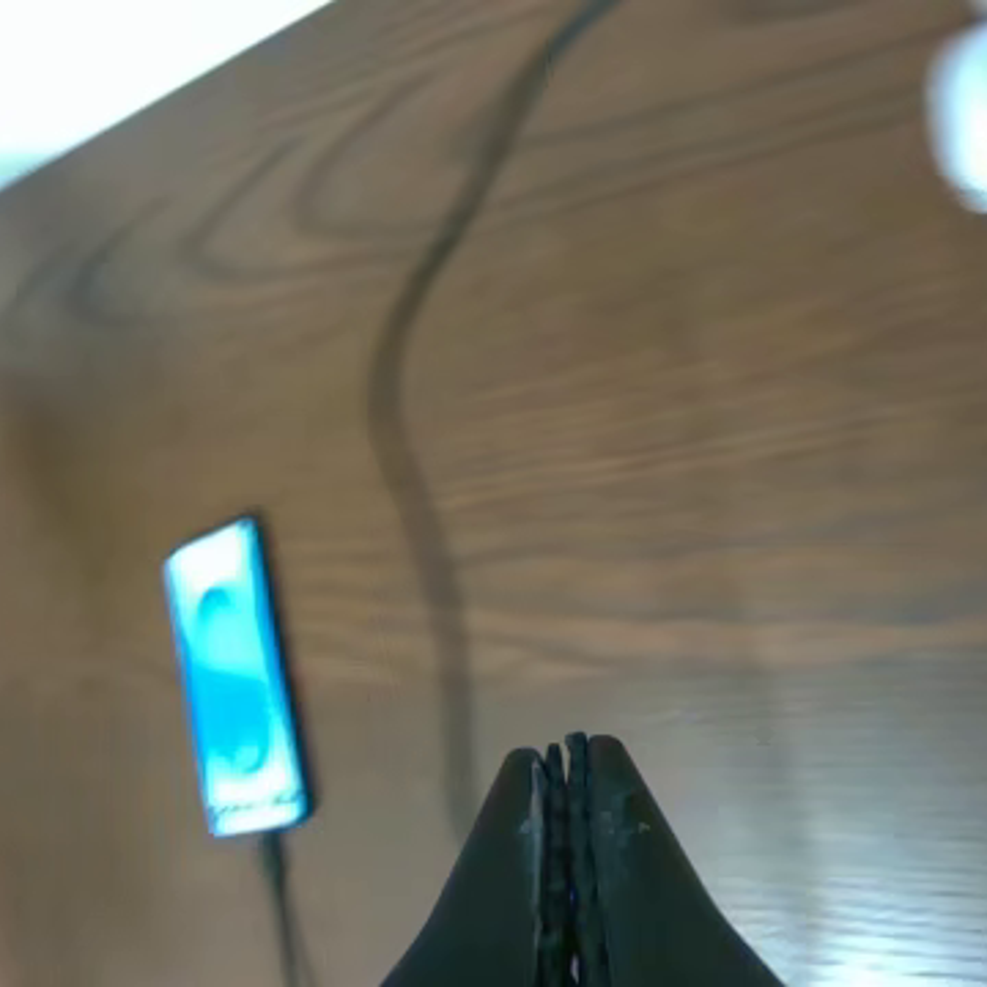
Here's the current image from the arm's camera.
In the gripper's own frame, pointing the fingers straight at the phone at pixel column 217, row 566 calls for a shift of 172 millimeters to the left and 164 millimeters down.
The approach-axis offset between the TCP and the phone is 344 millimeters.
